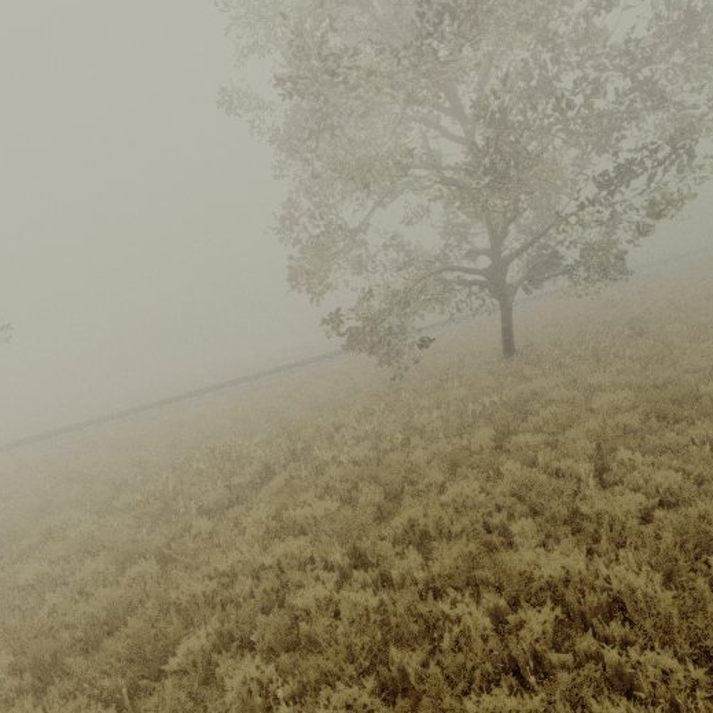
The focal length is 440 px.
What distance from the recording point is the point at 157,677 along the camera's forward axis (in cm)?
506

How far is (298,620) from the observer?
5.32 m

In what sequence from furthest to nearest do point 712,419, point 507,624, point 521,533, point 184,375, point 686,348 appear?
point 184,375 > point 686,348 > point 712,419 > point 521,533 > point 507,624

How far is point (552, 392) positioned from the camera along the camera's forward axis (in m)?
10.5

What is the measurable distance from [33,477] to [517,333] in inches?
859

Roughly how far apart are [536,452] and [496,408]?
2.64m

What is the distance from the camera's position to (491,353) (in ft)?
57.8

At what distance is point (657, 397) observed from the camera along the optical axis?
8.74m

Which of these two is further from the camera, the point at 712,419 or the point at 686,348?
the point at 686,348

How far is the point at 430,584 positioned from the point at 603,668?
1823 millimetres

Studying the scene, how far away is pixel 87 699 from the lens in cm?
444

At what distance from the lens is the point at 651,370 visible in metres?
10.7

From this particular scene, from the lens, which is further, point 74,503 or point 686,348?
point 686,348

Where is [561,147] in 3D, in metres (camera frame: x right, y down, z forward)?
(6.92, -7.00, 15.21)

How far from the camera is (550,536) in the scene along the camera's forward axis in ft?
18.9

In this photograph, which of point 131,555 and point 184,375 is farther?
point 184,375

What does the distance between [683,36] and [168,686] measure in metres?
18.5

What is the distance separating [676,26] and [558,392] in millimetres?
11155

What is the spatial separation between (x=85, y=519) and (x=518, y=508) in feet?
30.7

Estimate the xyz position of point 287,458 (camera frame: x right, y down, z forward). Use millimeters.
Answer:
(-1614, 2424, 10240)

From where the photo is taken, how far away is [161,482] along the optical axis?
10449 millimetres

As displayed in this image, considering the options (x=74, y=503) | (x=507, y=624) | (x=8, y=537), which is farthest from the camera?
(x=74, y=503)
